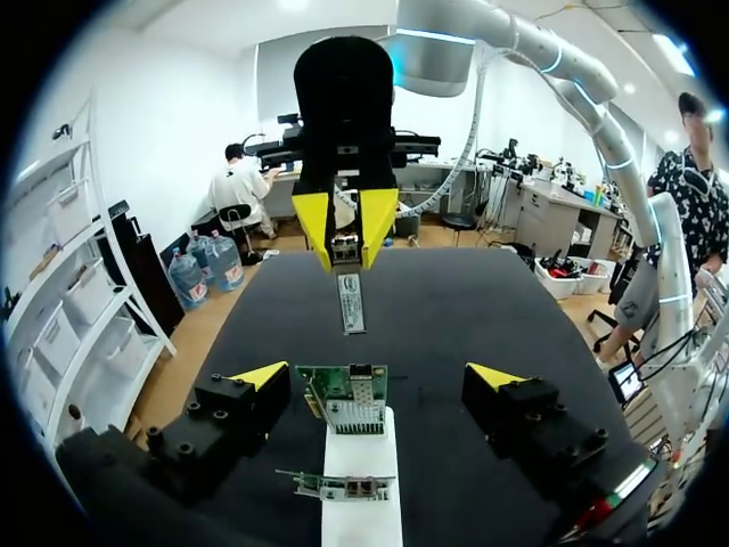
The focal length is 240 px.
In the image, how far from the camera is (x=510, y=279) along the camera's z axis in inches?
19.17

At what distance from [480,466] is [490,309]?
0.289m

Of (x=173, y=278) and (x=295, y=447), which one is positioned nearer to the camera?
(x=295, y=447)

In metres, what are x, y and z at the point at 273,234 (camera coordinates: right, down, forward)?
(-1.135, -0.497, 2.482)

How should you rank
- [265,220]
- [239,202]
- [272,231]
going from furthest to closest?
[272,231], [265,220], [239,202]

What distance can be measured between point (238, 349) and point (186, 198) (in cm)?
234.0

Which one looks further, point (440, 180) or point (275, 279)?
point (440, 180)

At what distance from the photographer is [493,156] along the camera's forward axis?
6.483ft

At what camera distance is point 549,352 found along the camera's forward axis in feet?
1.032

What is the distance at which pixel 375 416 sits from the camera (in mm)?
193

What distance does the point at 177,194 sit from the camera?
5.212 ft

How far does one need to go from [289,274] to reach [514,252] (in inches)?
23.37

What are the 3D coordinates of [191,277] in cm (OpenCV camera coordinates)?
(-139.2, -0.9, 143.0)

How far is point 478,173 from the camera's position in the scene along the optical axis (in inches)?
86.45

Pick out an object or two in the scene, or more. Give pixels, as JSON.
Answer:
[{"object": "slim metal optical module", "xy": [351, 303]}]

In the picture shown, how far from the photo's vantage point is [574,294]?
154.8cm

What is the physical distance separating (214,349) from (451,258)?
0.547 m

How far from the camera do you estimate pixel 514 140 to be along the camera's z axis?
5.435 feet
